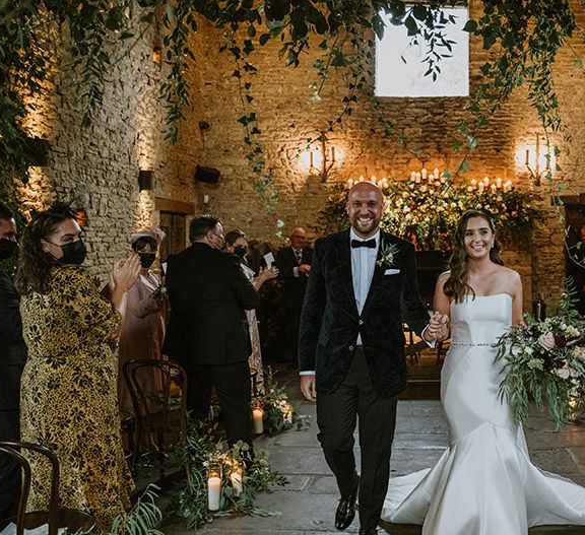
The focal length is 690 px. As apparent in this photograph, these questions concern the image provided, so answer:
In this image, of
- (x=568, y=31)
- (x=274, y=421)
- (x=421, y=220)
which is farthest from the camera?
(x=421, y=220)

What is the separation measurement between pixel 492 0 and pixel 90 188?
5.91 m

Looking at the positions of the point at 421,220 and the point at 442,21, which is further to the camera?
the point at 421,220

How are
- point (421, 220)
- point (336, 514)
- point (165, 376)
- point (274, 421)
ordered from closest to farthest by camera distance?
point (336, 514) → point (165, 376) → point (274, 421) → point (421, 220)

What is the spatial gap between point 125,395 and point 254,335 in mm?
1485

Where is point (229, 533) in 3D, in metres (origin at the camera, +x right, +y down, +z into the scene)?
(-0.34, 1.43, 3.68)

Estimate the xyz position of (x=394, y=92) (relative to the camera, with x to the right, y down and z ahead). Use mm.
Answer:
(1762, -3009, 11965)

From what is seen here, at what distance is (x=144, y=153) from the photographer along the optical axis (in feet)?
31.3

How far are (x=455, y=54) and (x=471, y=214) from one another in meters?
8.93

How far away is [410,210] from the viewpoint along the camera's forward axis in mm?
10506

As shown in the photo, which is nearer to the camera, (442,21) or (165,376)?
(442,21)

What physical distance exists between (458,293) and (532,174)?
857cm

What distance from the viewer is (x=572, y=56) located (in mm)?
11175

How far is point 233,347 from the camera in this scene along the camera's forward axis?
4.43m

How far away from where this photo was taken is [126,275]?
330 centimetres

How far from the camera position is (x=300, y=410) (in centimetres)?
679

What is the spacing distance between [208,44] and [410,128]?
12.3ft

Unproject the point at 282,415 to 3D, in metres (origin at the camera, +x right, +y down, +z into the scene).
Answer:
(-0.08, 1.28, 5.95)

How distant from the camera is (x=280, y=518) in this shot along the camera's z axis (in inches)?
154

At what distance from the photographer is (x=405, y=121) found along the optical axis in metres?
11.9

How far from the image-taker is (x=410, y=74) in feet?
39.3

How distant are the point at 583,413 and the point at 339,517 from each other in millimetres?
3556
